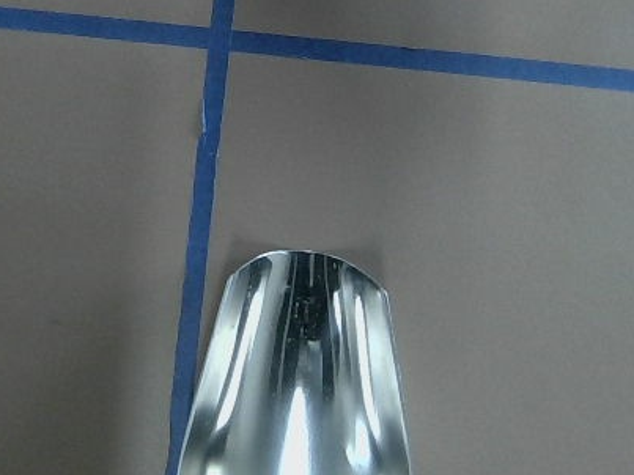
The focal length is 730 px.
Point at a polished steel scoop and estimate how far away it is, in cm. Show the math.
Location: (298, 453)
Endpoints: (191, 413), (403, 413)
Size in the image = 403 - 191 = 212 px
Physical size ≈ 9.2 cm
Depth = focal length · physical size / size in the image = 730 · 9.2 / 212 = 31.7 cm
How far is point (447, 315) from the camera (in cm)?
33.6
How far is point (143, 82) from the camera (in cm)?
33.6
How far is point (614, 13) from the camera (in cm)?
33.6
